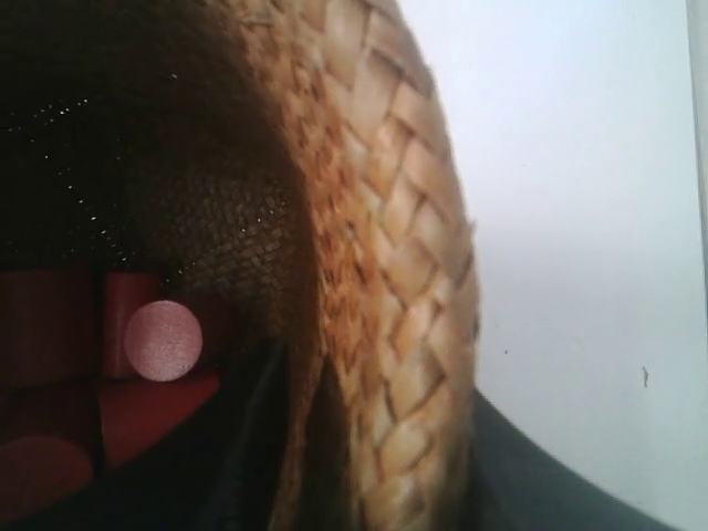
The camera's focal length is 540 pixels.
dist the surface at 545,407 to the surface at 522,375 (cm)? 2.4 cm.
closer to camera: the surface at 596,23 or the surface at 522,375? The surface at 522,375.
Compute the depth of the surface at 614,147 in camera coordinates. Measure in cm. 43.1 cm.
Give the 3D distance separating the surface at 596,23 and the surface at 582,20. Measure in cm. 1.3 cm.
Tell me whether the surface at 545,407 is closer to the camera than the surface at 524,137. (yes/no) Yes.
